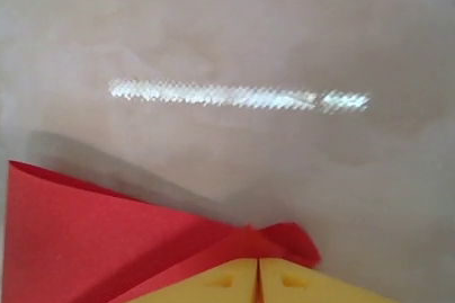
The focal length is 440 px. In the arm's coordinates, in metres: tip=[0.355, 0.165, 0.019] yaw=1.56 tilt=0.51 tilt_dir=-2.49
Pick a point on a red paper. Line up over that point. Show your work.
Red paper: pixel (88, 248)
Spot straight below the gripper: (276, 258)
Offset right in the picture: about -0.050 m
Offset up in the picture: about -0.002 m
Picture right, in the arm's axes = (cos(yaw), sin(yaw)) = (cos(1.56), sin(1.56)) = (0.011, 1.000)
Picture up, in the arm's axes = (-sin(yaw), cos(yaw)) = (-1.000, 0.011)
Move = offset right * picture right + offset up * picture up = -0.050 * (0.011, 1.000) + (-0.002) * (-1.000, 0.011) = (0.001, -0.050) m
New position = tip + move = (0.355, 0.165) + (0.001, -0.050) = (0.356, 0.115) m
Distance to move = sqrt(0.001^2 + (-0.050)^2) = 0.050 m
Lined up before the move (within 0.02 m)? 0.050 >= 0.02, so no
